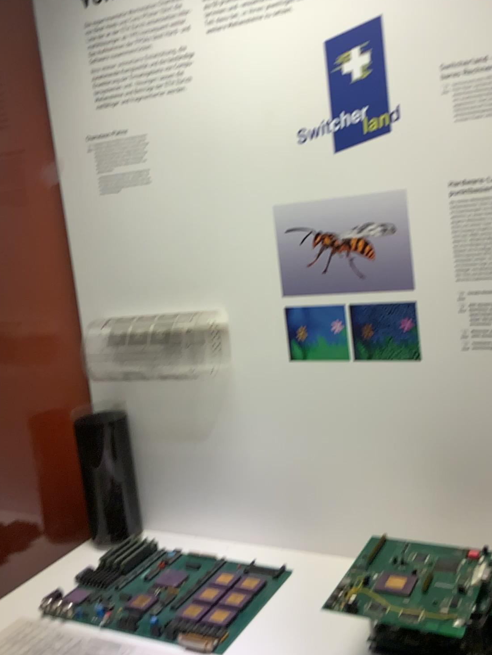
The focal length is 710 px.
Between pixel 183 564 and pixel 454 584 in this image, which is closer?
pixel 454 584

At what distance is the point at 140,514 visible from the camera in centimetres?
136

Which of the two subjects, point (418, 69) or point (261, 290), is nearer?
point (418, 69)

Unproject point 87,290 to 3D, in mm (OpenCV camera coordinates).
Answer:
(-292, -68, 1302)

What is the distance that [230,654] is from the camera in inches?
36.9

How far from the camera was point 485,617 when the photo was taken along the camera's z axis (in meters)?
0.83

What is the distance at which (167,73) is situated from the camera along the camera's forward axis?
109 cm

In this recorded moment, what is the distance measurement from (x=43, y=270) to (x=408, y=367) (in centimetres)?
85

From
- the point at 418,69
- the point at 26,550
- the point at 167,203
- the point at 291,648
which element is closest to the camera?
the point at 418,69

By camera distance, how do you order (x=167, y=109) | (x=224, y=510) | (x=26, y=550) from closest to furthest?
(x=167, y=109) → (x=224, y=510) → (x=26, y=550)

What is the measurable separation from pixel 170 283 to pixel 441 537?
0.55 m

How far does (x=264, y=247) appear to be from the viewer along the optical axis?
90 centimetres

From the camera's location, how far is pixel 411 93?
643 millimetres

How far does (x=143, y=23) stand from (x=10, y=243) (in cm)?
53

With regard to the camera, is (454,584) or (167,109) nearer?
(454,584)

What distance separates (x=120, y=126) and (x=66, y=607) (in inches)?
30.1

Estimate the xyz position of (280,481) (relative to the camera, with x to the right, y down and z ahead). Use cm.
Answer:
(5, 23, 109)

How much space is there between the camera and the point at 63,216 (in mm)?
1306

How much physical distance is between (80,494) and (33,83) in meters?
0.81

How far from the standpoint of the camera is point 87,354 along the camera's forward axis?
4.42 feet

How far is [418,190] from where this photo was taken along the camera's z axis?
62cm

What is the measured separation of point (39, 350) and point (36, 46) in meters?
0.58

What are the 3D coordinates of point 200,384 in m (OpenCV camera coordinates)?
(-0.07, 0.09, 1.10)
